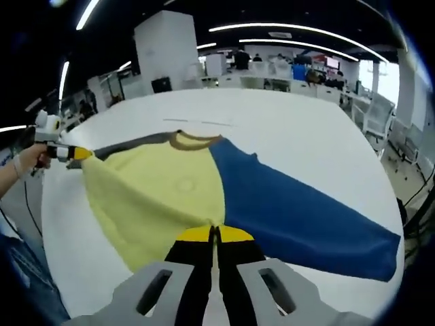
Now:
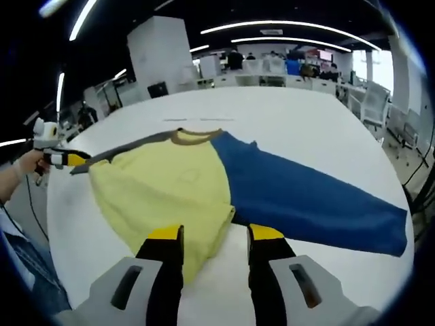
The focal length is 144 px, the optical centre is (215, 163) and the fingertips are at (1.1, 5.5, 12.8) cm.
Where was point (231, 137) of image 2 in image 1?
[231, 145]
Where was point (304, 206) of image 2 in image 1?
[299, 229]
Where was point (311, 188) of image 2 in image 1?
[308, 209]
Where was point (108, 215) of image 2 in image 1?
[100, 219]
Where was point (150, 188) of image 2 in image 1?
[144, 195]
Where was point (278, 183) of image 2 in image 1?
[275, 201]
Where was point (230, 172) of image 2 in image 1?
[226, 184]
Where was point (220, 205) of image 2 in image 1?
[214, 220]
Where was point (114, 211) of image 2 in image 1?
[106, 216]
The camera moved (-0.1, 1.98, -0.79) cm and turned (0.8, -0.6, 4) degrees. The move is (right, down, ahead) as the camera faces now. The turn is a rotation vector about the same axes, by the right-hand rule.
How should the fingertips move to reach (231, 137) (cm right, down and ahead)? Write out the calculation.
Same point in image 1: (231, 145)
Lens distortion: small
With the camera's turn undone = (231, 145) rotated by (-0.8, 0.6, -4) degrees = (231, 146)
Parallax in y = 146 - 137 = 9 px, too small to triangulate
Estimated depth ≈ 30.4 cm
Right of the camera ≈ 3.5 cm
Down from the camera ≈ -5.6 cm
Offset = (right, down, depth) - fingertips = (3.5, -5.6, 30.4) - (1.1, 5.5, 12.8) = (2.4, -11.1, 17.6) cm
Between the fingers? no
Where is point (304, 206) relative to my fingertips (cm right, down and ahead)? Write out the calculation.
Same point in image 1: (299, 229)
Lens distortion: too large to triangulate
Estimated depth ≈ 14.2 cm
Right of the camera ≈ 10.6 cm
Down from the camera ≈ 5.1 cm
Offset = (right, down, depth) - fingertips = (10.6, 5.1, 14.2) - (1.1, 5.5, 12.8) = (9.5, -0.4, 1.4) cm
Between the fingers? no
